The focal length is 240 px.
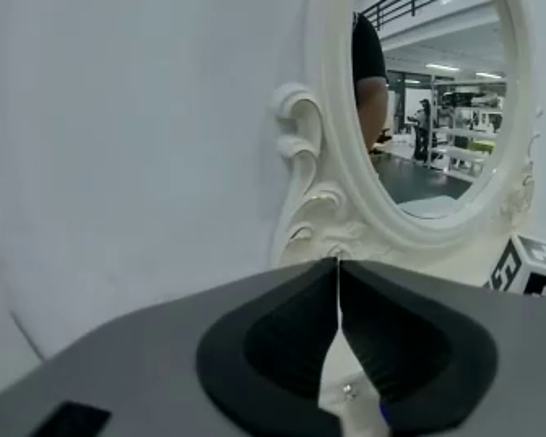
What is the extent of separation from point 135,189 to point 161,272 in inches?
5.25

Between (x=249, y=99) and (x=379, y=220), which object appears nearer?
(x=249, y=99)

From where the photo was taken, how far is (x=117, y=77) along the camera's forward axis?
26.3 centimetres

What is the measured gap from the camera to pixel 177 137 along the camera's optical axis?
30.7 cm

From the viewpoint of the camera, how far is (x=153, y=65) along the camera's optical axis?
0.860ft

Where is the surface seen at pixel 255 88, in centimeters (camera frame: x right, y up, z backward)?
(-2.8, 16.5, -29.1)

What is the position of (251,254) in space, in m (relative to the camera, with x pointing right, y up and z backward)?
(-0.034, -0.055, -0.397)

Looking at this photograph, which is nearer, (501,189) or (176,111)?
(176,111)

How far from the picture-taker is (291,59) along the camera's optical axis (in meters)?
0.28

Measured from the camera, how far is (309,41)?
0.25 meters

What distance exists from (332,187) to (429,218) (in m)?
0.24

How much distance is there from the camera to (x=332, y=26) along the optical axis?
0.22 m

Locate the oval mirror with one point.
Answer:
(433, 75)

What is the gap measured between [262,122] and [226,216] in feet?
0.47

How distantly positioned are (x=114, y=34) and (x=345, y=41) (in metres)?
0.29

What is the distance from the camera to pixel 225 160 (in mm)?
329

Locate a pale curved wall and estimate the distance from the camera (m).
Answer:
(134, 20), 0.232 m

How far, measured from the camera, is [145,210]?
345 millimetres

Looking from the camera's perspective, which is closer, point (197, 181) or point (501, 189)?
point (197, 181)
